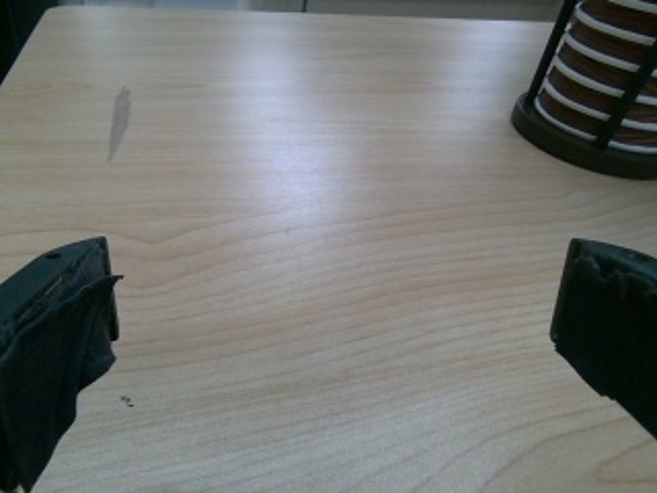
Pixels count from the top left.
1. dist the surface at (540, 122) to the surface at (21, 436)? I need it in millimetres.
313 millimetres.
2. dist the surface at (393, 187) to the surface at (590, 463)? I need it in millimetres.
143 millimetres.
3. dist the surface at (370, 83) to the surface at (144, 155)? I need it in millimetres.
189 millimetres.
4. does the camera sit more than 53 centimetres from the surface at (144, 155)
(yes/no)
No.
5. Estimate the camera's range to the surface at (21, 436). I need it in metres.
0.058 metres.
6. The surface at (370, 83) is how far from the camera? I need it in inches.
13.5 inches.
